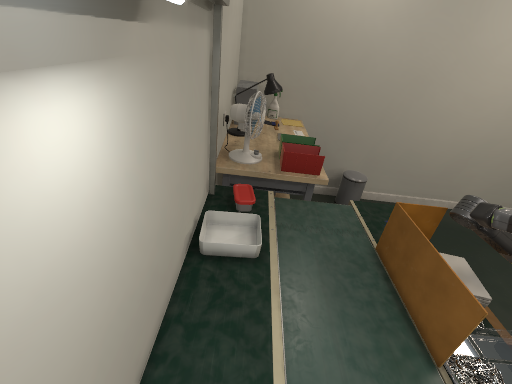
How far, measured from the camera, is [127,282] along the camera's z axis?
0.494 meters

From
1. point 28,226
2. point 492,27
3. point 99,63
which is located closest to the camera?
point 28,226

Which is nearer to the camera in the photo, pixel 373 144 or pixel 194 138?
pixel 194 138

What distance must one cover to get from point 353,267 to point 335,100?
6.413 feet

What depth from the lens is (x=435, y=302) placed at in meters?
0.762

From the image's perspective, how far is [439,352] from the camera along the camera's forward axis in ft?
2.385

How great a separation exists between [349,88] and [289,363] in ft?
7.938

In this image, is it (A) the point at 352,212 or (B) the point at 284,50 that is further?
(B) the point at 284,50

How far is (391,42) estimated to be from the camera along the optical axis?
7.505ft

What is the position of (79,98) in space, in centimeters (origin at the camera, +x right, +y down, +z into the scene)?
(-20.2, -10.7, 30.3)

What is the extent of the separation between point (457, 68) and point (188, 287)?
2905 mm

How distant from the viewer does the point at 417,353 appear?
0.757 meters

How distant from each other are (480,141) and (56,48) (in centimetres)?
351.3

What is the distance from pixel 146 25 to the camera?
1.486ft

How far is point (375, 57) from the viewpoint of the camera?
2348 mm

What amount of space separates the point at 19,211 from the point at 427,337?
38.86 inches

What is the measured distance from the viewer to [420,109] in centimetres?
256.2

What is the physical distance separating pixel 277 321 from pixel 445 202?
10.267ft

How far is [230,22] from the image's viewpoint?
1.525 meters

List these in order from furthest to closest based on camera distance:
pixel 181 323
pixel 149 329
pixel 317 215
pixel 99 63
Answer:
pixel 317 215 > pixel 181 323 > pixel 149 329 > pixel 99 63

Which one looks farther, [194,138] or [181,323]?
[194,138]

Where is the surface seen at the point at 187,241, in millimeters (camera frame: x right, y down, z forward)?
(-260, 188, 1005)

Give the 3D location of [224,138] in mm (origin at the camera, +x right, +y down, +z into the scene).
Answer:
(-227, -386, 1907)
